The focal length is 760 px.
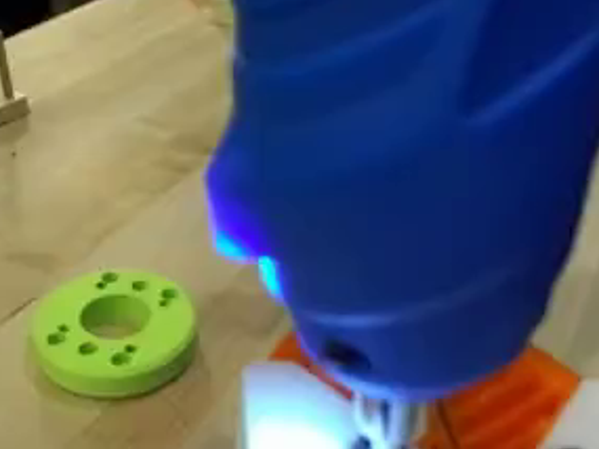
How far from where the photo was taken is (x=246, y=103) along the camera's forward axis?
114mm

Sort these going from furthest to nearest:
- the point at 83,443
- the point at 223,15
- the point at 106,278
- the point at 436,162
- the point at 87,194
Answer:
the point at 223,15 → the point at 87,194 → the point at 106,278 → the point at 83,443 → the point at 436,162

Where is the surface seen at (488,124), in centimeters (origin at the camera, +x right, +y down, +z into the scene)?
(2.3, -1.2, 9.9)

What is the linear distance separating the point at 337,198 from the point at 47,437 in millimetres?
300

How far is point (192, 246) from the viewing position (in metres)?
0.498

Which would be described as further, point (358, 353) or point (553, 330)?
point (553, 330)

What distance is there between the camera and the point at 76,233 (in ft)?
1.643

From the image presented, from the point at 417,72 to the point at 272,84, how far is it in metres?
0.021

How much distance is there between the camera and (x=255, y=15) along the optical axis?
109mm

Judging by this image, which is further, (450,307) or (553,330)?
(553,330)

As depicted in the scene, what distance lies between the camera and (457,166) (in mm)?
101

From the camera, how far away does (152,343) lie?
0.390 m

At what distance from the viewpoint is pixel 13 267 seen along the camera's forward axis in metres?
0.465

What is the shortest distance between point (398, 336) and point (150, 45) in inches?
28.56

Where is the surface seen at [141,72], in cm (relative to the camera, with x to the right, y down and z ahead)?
(-15.3, -14.7, 73.5)

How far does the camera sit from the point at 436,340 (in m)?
0.121
